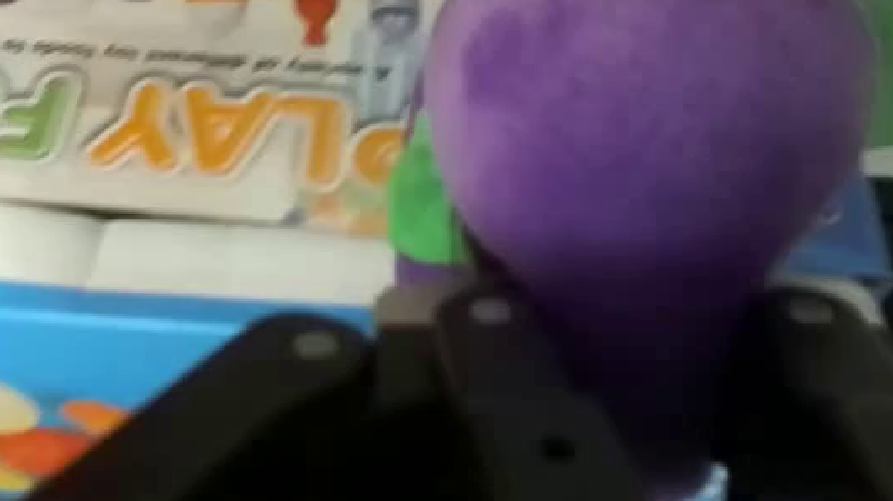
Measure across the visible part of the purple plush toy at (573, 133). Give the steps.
Physical size: about 4.3 cm
Endpoints: (427, 62), (794, 242)
Size in the image = sqrt((794 - 427)^2 + (242 - 62)^2) = 409 px
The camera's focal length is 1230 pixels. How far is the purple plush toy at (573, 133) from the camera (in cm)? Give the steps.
Distance = focal length * physical size / size in the image = 1230 * 4.3 / 409 = 12.9 cm
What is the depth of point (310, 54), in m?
0.230
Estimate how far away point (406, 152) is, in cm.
20.6
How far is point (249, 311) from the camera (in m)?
0.197
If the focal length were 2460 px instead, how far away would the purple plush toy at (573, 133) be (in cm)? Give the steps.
Distance = focal length * physical size / size in the image = 2460 * 4.3 / 409 = 25.9 cm
